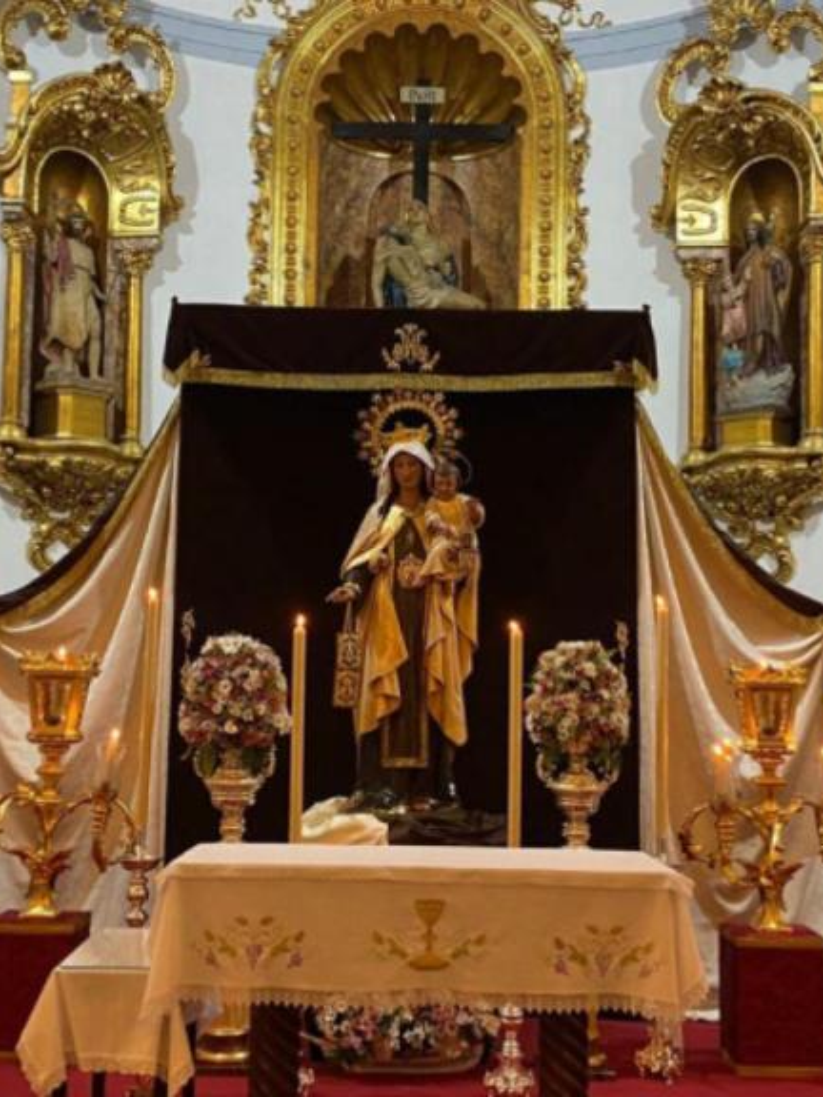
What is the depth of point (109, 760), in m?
7.141
